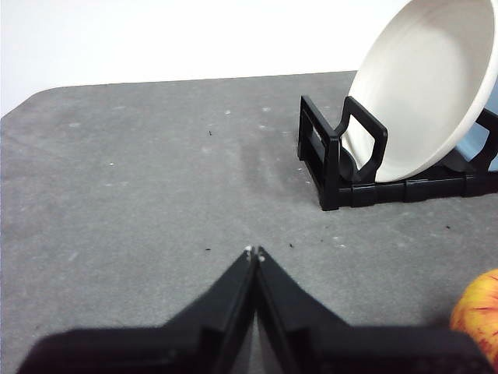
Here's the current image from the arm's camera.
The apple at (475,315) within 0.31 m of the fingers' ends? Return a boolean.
true
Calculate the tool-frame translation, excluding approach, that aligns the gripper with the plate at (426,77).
0.176 m to the right, 0.050 m up
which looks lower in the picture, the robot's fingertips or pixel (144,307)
pixel (144,307)
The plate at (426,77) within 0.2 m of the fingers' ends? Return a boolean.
false
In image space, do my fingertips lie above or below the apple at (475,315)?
above
